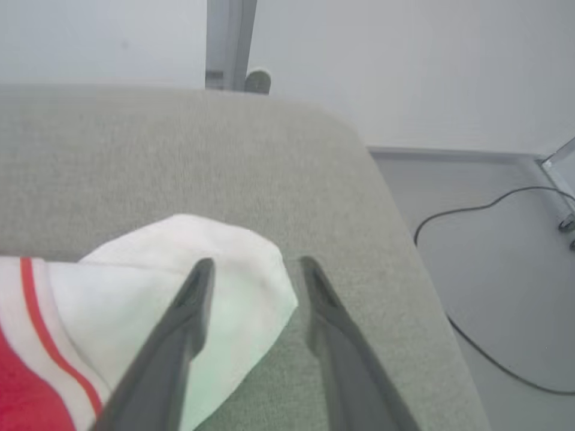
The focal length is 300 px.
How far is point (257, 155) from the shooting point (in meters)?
0.276

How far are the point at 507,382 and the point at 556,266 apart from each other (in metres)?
0.351

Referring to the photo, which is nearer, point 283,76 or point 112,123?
point 112,123

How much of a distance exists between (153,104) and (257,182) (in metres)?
0.135

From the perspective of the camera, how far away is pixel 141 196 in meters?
0.213

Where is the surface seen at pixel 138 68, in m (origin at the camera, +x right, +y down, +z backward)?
(-0.216, -0.216, -0.401)

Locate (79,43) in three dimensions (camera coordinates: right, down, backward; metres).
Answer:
(-0.271, -0.227, -0.345)

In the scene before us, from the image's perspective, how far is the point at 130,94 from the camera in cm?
27.5

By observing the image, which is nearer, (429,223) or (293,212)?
(293,212)

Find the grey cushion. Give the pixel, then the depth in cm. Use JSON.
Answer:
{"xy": [165, 149], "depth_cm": 24.7}

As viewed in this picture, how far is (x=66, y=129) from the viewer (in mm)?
226

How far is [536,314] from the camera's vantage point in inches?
26.38

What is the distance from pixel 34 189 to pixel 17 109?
3.99 inches

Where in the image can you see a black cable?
[472, 209]

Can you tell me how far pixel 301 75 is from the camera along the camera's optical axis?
51.5 cm

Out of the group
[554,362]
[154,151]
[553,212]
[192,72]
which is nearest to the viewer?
[154,151]

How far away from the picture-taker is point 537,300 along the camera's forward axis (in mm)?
690

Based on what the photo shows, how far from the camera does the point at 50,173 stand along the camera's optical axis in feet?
0.652

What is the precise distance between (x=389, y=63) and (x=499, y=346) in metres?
0.575
